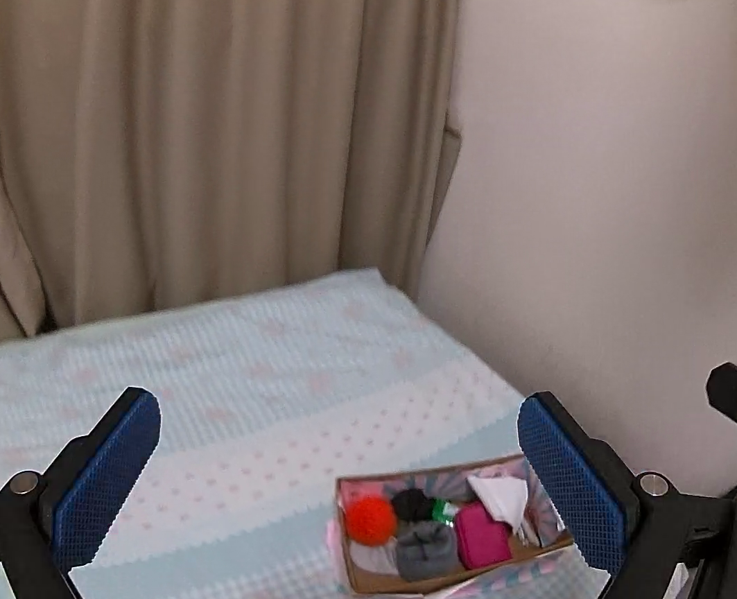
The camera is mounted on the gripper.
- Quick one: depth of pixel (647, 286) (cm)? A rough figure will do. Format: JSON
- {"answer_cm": 69}
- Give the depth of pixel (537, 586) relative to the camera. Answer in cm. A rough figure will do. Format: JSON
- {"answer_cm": 50}
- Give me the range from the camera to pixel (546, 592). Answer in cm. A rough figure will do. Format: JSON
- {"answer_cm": 49}
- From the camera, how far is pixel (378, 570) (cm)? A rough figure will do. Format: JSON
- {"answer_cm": 52}
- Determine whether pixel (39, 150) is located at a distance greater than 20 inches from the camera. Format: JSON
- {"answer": true}
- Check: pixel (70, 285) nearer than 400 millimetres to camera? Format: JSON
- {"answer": false}
